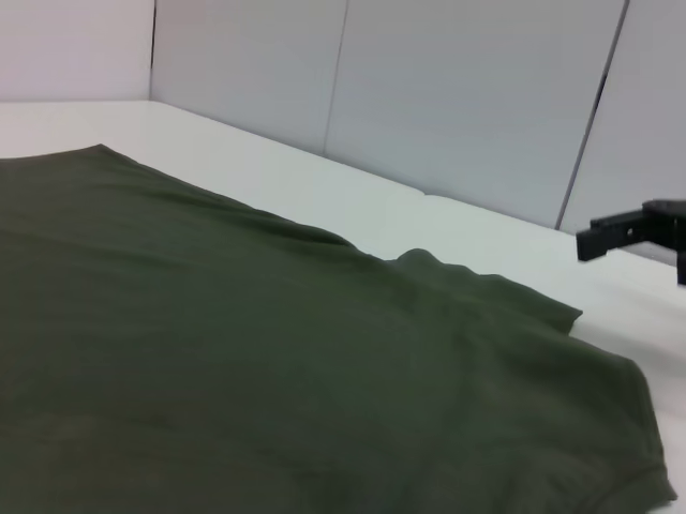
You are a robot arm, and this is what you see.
From the lens, the spot at pixel (x=370, y=447) is about 14.6 inches away.
From the lens, the spot at pixel (x=495, y=287) is about 24.6 inches away.
From the lens, the spot at pixel (x=317, y=85) is about 39.7 inches away.
